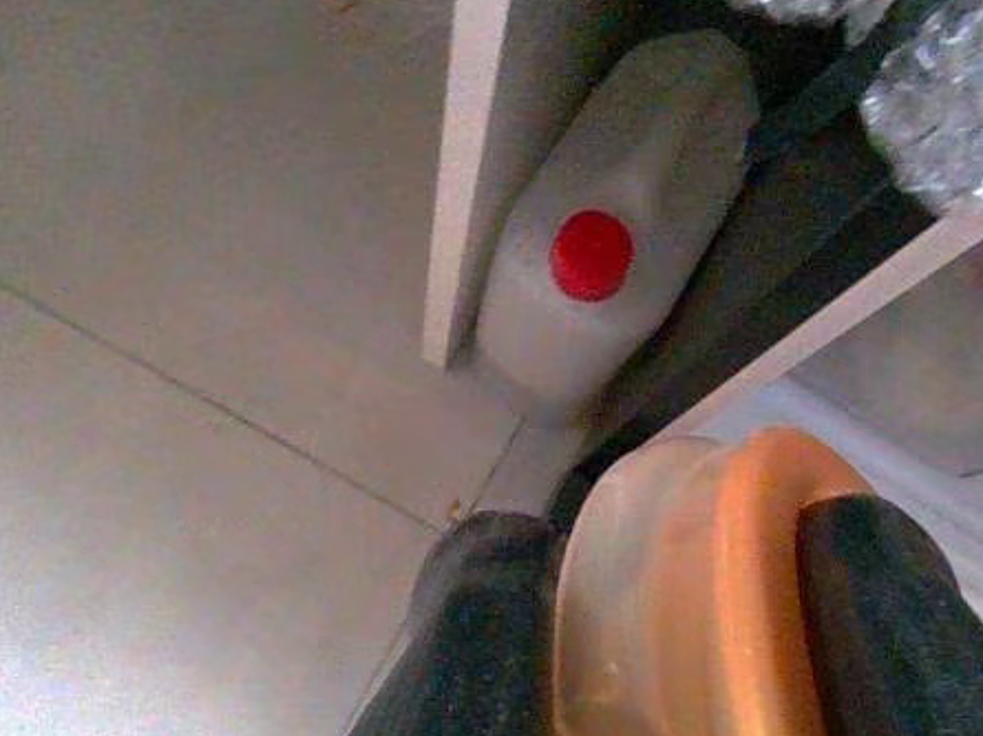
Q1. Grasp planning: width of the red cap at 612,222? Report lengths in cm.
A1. Something like 4.0 cm.

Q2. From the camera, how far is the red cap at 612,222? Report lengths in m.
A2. The depth is 0.450 m.

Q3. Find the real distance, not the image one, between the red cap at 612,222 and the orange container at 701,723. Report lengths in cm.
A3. My estimate is 41.1 cm.

